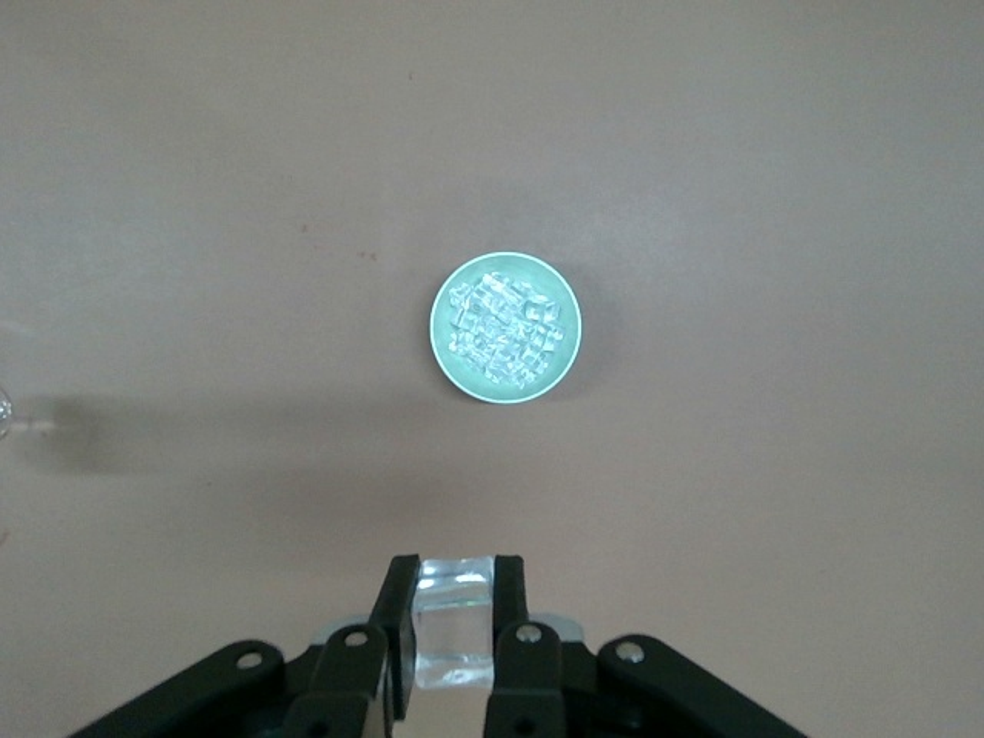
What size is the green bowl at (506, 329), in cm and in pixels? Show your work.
Actual span ≈ 13.8 cm
Edge pixels: (429, 328), (581, 328)
Span in the image = 581 − 429 = 152 px
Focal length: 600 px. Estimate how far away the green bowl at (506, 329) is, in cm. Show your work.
Depth = focal length × actual span / span in the image = 600 × 13.8 / 152 = 54.5 cm
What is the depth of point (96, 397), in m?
0.59
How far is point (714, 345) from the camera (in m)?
0.58
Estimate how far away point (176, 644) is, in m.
0.62
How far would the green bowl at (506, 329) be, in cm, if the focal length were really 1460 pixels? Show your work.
Depth = focal length × actual span / span in the image = 1460 × 13.8 / 152 = 132.6 cm
